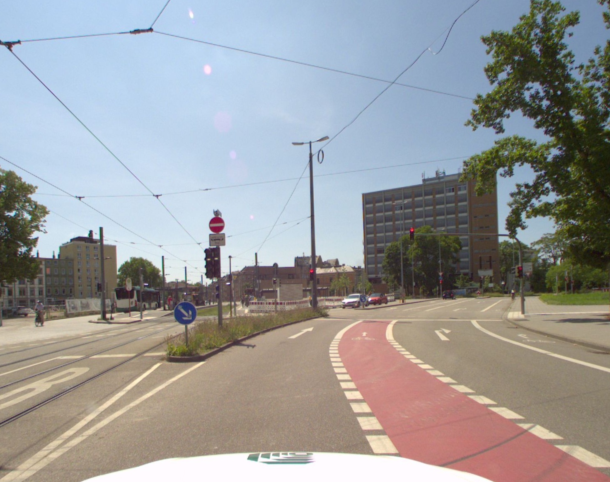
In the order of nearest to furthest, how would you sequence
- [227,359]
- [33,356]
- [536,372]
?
[536,372] < [227,359] < [33,356]

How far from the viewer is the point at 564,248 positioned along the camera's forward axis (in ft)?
83.7

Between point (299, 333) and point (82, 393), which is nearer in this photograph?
point (82, 393)

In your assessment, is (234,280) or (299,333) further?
(234,280)

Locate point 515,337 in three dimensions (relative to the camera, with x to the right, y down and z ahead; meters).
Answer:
(7.37, 3.42, 14.46)

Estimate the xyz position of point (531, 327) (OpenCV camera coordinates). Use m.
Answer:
(9.48, 3.68, 17.43)

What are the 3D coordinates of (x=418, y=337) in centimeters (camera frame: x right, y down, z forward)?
(401, 344, 1432)

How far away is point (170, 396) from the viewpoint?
5.97 meters

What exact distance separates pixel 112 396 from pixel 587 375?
860cm

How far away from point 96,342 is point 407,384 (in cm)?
1229

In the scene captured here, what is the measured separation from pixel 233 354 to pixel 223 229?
561cm

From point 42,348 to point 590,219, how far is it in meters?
23.1

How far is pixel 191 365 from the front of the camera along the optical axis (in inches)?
349

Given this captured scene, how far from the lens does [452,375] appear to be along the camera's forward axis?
25.3 ft

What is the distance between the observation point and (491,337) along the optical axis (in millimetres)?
14616

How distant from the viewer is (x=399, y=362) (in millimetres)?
9224

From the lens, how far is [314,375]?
757cm

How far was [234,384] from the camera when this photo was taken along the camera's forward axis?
6.81m

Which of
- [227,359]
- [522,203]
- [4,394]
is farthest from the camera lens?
[522,203]

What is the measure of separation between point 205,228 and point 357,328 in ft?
27.5

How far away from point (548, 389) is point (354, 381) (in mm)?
3083

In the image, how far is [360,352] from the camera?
35.1 feet

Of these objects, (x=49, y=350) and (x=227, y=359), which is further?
(x=49, y=350)
